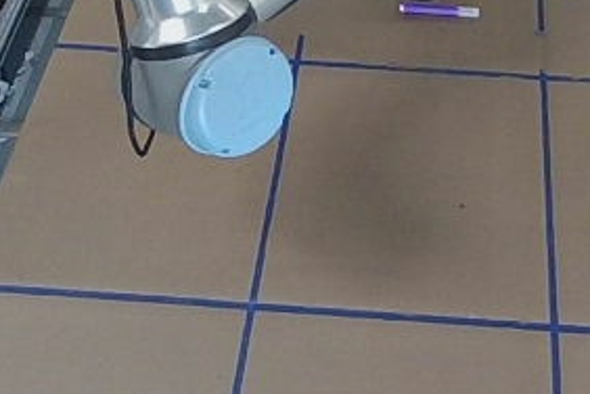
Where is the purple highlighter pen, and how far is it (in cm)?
(455, 11), 131.1 cm
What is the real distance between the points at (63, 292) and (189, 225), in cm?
18.2
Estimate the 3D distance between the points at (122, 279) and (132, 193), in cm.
13.1
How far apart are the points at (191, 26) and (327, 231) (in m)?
0.477
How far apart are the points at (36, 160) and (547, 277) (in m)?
0.761
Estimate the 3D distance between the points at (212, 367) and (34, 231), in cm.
33.3
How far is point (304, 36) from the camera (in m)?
1.288
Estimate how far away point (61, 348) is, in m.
0.992
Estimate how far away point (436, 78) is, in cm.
123.7
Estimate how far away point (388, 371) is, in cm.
97.8
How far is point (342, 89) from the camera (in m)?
1.224
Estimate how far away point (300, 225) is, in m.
1.090
